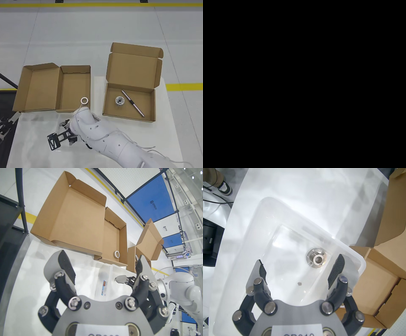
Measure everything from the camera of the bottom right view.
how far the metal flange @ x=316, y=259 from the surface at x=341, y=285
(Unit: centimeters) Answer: 16.1 cm
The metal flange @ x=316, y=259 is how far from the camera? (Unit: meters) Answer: 0.227 m
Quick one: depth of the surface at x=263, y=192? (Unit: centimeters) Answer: 18.1 cm
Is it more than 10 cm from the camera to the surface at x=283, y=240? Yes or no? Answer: Yes
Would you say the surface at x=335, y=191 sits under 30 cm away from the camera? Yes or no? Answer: Yes
